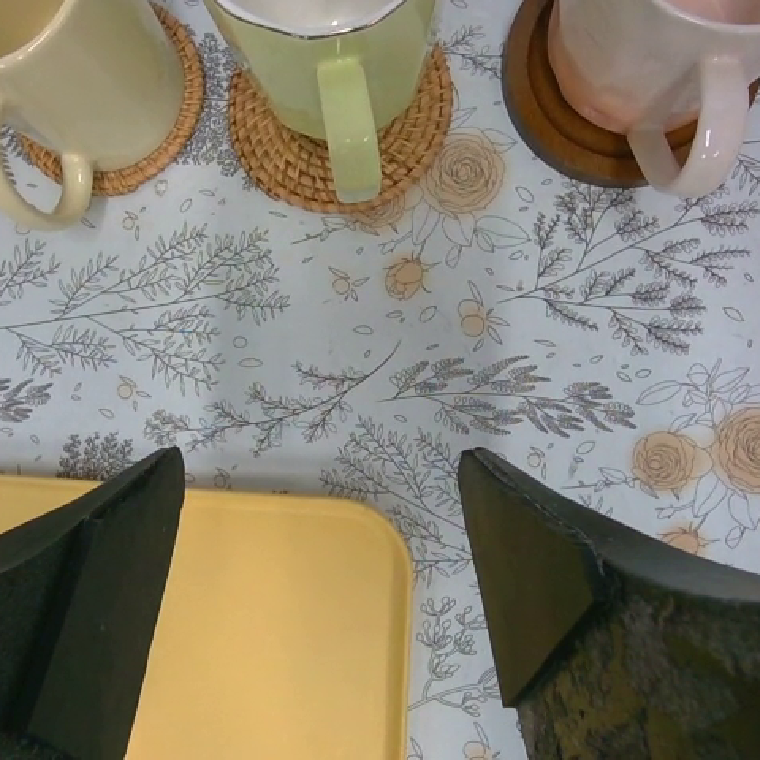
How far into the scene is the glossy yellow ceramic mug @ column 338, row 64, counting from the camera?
18.9 centimetres from the camera.
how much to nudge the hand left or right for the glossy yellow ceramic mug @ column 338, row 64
0.5 centimetres right, approximately.
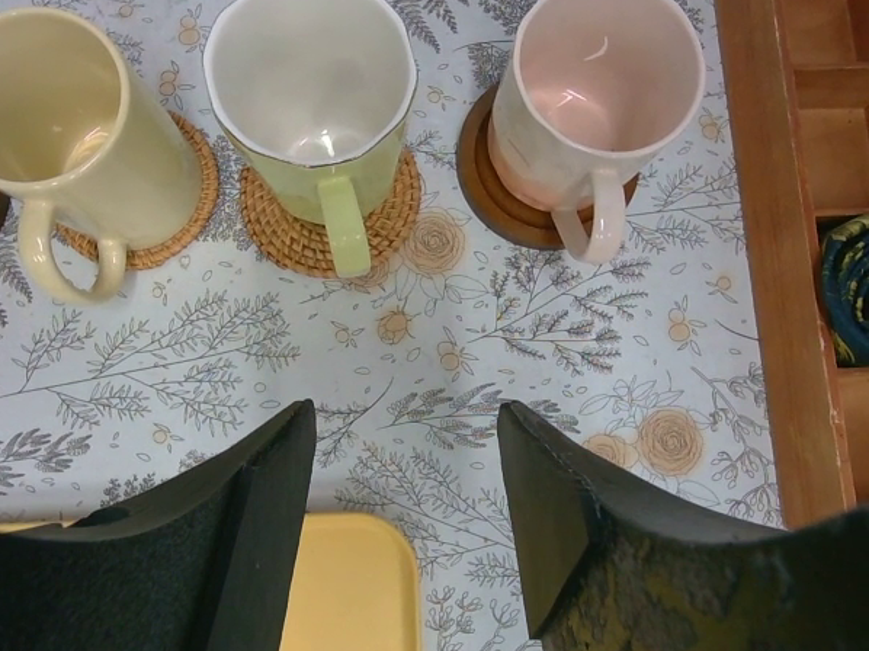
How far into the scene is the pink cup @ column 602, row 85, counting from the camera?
31.5 centimetres from the camera.
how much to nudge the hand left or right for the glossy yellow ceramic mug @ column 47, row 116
18.5 centimetres left, approximately.
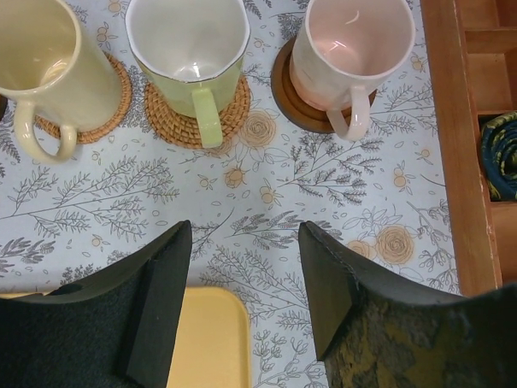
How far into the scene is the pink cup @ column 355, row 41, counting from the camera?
32.5 centimetres from the camera.
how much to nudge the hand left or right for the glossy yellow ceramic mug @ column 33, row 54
18.7 centimetres left, approximately.
